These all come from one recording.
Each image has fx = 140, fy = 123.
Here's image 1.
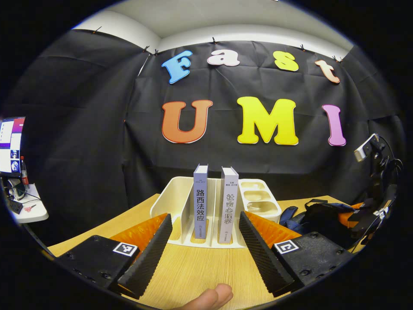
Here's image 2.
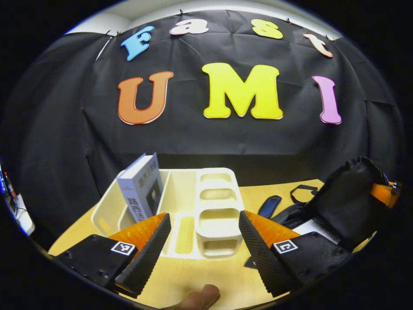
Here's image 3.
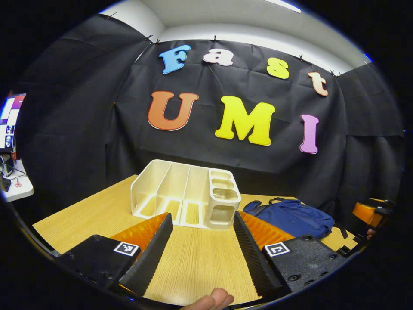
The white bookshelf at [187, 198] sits 56.1 cm from the camera.
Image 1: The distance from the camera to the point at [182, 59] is 73.4 cm.
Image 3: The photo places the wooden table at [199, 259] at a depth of 24.2 cm.
